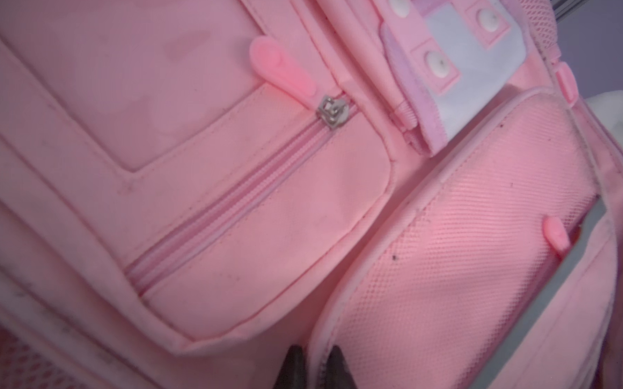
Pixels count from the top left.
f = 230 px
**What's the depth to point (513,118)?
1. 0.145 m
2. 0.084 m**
1

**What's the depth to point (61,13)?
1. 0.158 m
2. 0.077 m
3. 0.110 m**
2

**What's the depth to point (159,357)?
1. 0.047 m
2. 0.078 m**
2

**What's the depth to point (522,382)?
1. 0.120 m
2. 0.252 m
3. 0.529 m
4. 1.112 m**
1

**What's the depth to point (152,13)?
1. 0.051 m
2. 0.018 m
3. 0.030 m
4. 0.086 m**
4

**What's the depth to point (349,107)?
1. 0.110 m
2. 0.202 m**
1

